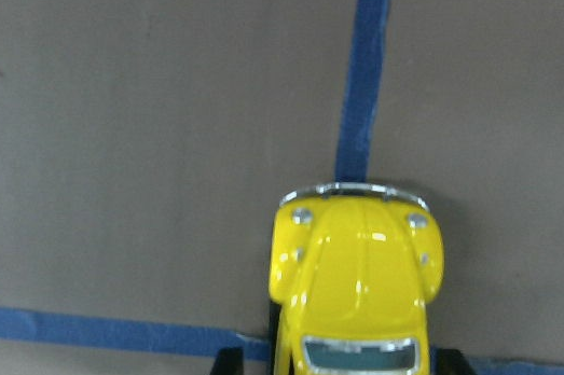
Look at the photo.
The tape at (367, 53) sideways from the fingers: how far? Reply in plain English.
Answer:
I'd say 0.8 cm right.
Give the up/down error between the gripper's forward axis and the tape at (367, 53), measured in the wrist camera view. Reply in plain English.
Answer:
Shift 10.0 cm up to line up.
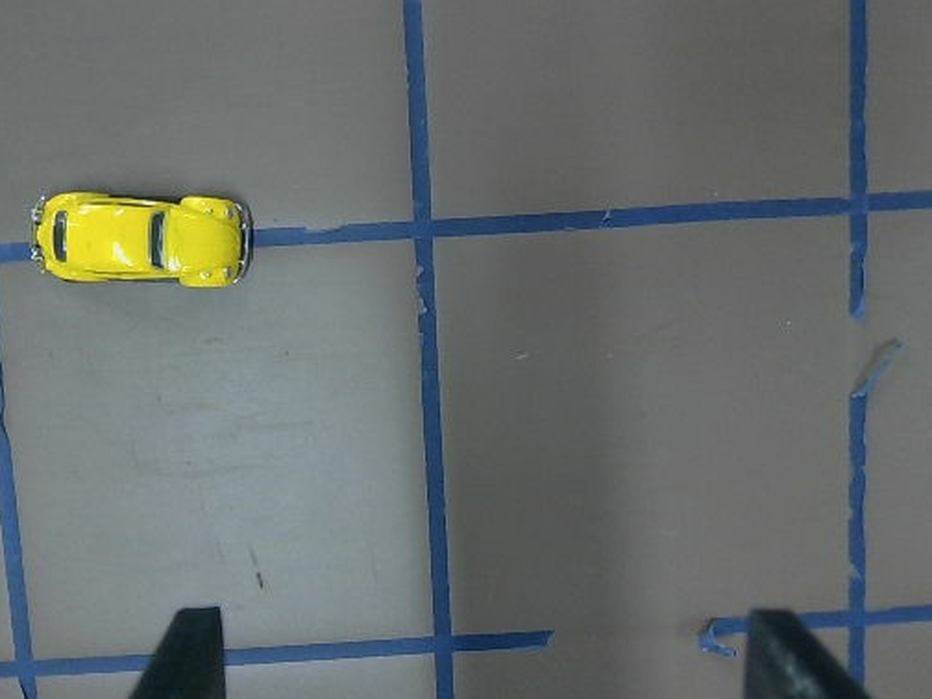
The car at (143, 237) sideways from the fingers: how far? Reply in plain English.
Answer:
I'd say 15.2 cm left.
Give the up/down error between the gripper's forward axis and the car at (143, 237), measured in the wrist camera view. Reply in plain English.
Answer:
Shift 6.8 cm up to line up.
